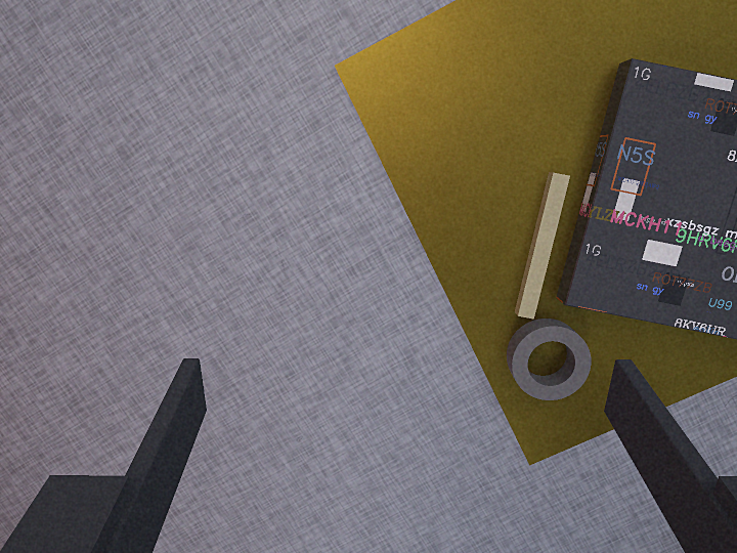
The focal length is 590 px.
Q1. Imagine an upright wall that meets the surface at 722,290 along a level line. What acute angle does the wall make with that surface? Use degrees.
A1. 90°

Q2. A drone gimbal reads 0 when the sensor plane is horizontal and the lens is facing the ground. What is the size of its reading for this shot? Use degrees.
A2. 12°

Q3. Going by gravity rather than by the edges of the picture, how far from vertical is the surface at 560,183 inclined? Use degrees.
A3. 90°

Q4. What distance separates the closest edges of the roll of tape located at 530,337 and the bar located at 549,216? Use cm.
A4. 0.5 cm

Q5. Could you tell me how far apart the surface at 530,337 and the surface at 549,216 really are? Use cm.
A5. 8.1 cm

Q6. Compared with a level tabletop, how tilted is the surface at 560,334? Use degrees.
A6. 0°

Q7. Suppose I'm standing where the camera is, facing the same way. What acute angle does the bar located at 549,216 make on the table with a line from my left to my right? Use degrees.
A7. 79°

